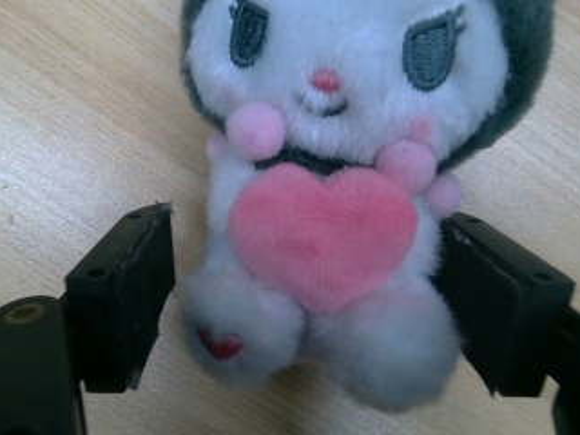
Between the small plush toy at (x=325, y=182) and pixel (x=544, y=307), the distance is 1.6 inches.
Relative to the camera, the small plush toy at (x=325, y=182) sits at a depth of 2.6 inches.
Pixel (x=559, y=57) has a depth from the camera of 4.6 inches.
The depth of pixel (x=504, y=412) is 4.9 inches.
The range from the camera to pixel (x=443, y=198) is 3.0 inches.
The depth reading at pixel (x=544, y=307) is 2.6 inches.
